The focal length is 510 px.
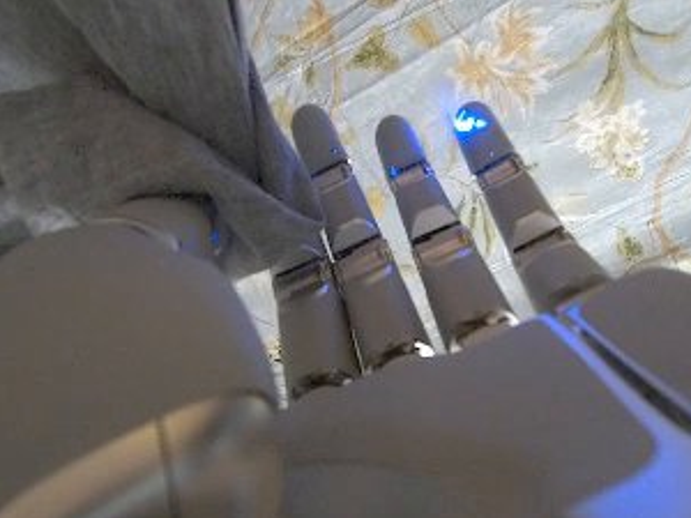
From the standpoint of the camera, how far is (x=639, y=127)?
536 mm

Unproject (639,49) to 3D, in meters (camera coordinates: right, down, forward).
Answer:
(0.295, -0.194, 0.502)

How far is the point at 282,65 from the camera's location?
0.57 metres

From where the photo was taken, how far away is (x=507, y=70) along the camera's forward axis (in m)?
0.53

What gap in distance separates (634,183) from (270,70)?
423 mm

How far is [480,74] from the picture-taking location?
1.762 feet

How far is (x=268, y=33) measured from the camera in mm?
552

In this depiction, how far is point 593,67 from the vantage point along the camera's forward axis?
0.52 m

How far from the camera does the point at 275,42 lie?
1.821 ft

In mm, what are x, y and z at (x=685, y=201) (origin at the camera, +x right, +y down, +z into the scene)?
(381, -60, 564)

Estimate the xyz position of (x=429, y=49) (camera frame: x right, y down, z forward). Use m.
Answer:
(0.089, -0.204, 0.533)

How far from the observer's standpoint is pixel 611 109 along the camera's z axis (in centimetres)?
53.1

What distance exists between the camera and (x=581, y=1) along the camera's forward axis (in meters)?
0.49
